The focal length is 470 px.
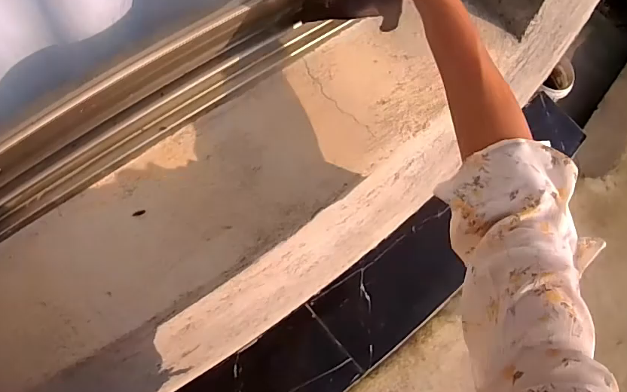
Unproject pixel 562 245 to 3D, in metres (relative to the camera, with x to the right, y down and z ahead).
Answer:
(0.185, 0.044, 0.314)

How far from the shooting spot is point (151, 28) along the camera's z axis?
2.004 ft

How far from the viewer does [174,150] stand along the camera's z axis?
0.458 m

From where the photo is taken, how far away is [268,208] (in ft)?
1.493

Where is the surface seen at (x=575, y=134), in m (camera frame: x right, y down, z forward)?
(1.031, -0.198, 1.619)

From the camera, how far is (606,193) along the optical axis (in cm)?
164.6

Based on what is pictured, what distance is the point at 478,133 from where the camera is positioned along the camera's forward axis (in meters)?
0.363

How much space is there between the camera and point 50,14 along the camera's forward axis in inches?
16.73

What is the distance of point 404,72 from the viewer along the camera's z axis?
53.3 centimetres

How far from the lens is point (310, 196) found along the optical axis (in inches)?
18.50

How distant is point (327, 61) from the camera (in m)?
0.514
